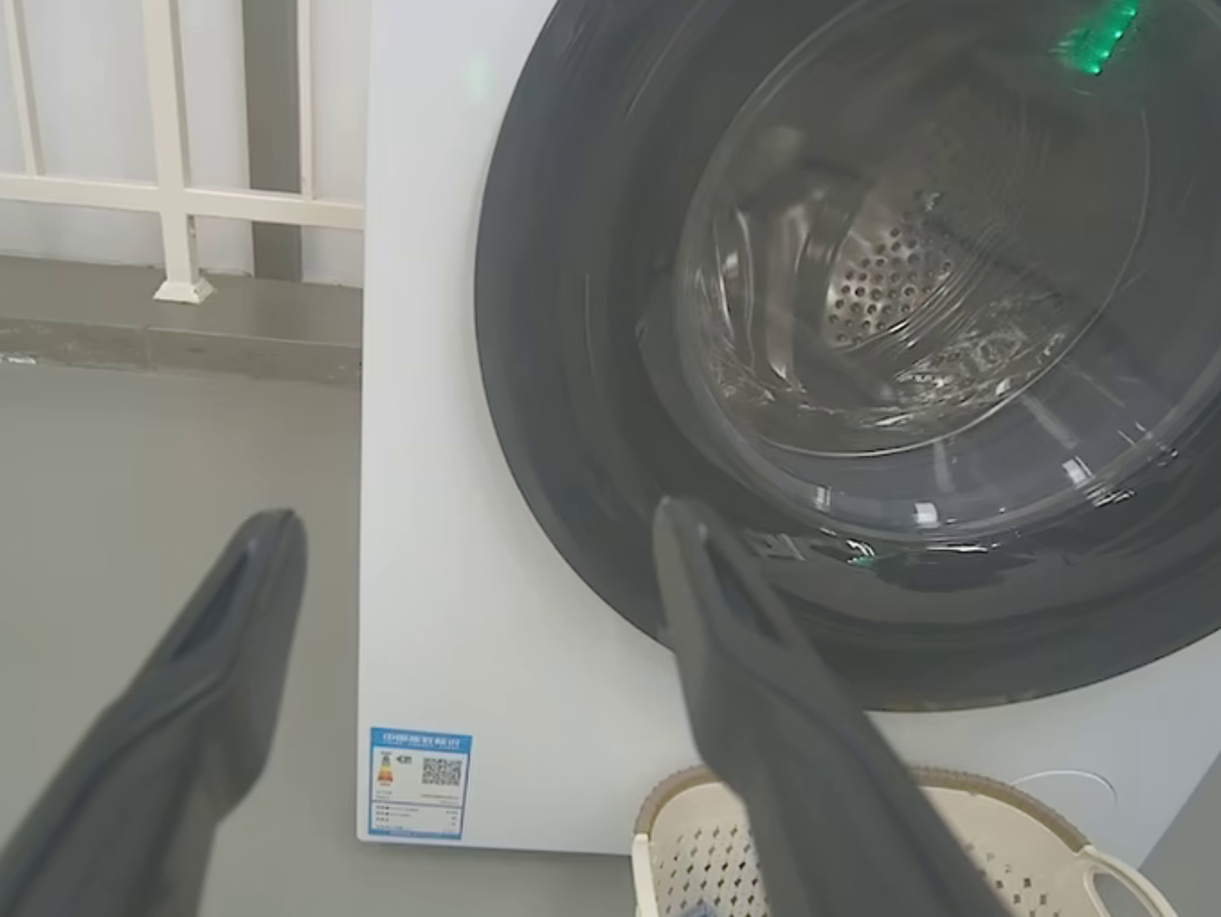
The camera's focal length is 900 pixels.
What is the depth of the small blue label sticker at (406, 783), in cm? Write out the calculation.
Actual size ≈ 6.2 cm
Opposite edges: (369, 781), (466, 787)
Size in pixels = sqrt((466 - 369)^2 + (787 - 781)^2) = 97 px
Depth = focal length * actual size / size in pixels = 900 * 6.2 / 97 = 57.5 cm
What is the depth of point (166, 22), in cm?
106.5
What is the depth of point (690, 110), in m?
0.40
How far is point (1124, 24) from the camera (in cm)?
40.0
